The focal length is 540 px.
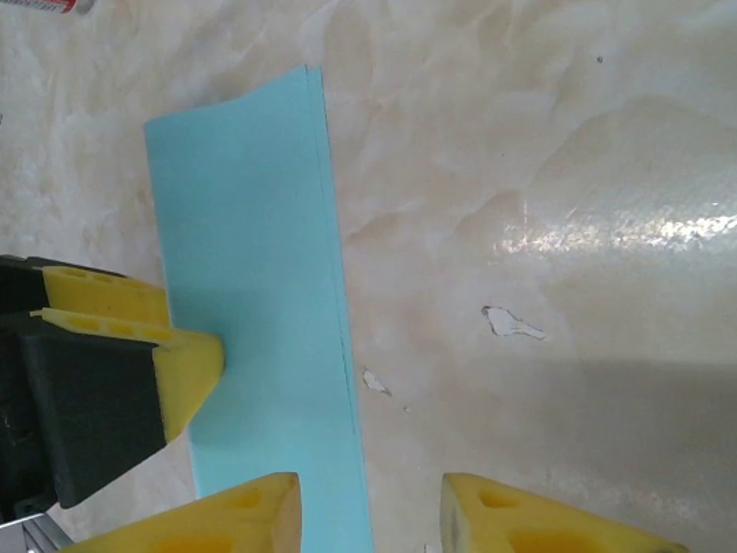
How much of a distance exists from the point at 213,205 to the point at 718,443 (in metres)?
0.187

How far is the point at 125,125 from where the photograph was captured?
0.900 ft

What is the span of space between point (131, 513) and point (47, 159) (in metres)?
0.251

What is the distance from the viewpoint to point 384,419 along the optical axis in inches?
6.44

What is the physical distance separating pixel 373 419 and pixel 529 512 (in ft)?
0.318

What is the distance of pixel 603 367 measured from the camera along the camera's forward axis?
113 millimetres

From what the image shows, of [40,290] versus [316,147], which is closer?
[316,147]

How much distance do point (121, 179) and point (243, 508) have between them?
0.832 ft

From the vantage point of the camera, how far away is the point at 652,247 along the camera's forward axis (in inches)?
4.08

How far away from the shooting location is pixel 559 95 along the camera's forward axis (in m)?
0.113

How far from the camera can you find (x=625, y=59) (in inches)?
4.07

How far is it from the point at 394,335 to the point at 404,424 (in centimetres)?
2.7

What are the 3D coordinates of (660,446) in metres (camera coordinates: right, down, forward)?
(0.059, 0.034, 0.106)

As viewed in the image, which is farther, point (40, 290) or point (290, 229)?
point (40, 290)

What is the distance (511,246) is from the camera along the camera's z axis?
0.412 ft

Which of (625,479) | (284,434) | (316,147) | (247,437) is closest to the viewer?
(625,479)

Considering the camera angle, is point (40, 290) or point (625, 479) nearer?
point (625, 479)

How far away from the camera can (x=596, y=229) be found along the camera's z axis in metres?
0.111

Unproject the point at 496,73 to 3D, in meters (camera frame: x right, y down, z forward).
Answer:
(0.029, -0.046, 0.123)

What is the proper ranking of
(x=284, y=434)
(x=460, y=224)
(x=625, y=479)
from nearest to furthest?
(x=625, y=479) → (x=460, y=224) → (x=284, y=434)

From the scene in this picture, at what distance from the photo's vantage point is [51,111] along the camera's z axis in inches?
14.03

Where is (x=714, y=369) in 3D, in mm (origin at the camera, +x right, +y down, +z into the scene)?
(64, 17, 98)

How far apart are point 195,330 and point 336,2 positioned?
15.4cm
